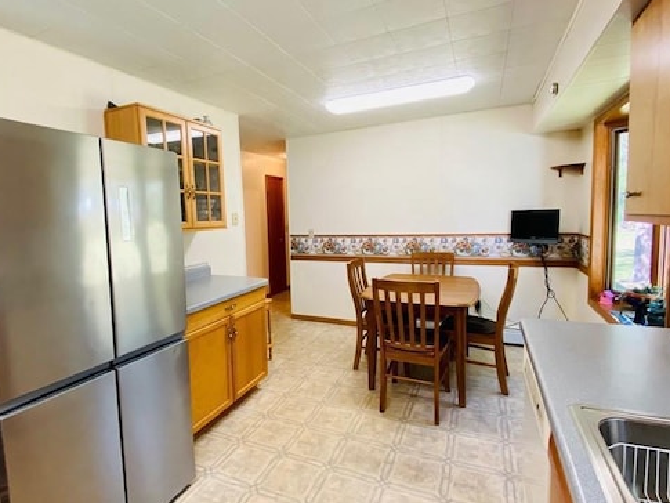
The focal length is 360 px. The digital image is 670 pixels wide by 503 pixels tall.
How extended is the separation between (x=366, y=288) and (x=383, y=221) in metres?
1.28

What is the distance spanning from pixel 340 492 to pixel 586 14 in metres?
2.58

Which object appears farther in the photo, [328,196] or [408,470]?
[328,196]

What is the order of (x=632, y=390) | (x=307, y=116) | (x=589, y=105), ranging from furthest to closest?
(x=307, y=116), (x=589, y=105), (x=632, y=390)

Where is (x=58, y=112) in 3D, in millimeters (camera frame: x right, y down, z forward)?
(-1589, -799, 1972)

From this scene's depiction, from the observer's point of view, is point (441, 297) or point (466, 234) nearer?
point (441, 297)

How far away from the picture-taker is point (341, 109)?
3.43 meters

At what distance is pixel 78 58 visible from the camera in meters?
2.06

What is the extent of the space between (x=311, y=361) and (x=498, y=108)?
3081 mm

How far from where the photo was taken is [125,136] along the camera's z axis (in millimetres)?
2142

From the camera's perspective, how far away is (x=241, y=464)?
2.06m

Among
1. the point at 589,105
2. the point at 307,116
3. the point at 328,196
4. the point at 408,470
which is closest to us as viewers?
the point at 408,470

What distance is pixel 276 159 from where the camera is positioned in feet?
21.1

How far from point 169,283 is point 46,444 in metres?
0.74

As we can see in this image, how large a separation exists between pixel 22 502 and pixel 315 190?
3.85 m

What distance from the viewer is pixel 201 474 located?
6.51ft

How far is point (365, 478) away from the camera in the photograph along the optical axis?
1.97 m

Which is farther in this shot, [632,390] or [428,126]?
[428,126]

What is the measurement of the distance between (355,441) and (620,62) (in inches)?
98.1

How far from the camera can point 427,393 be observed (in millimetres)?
2873

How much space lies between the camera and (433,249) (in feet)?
13.4

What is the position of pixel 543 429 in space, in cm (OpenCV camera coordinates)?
(63, 54, 118)

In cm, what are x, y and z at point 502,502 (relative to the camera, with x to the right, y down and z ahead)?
(79, 119, 183)
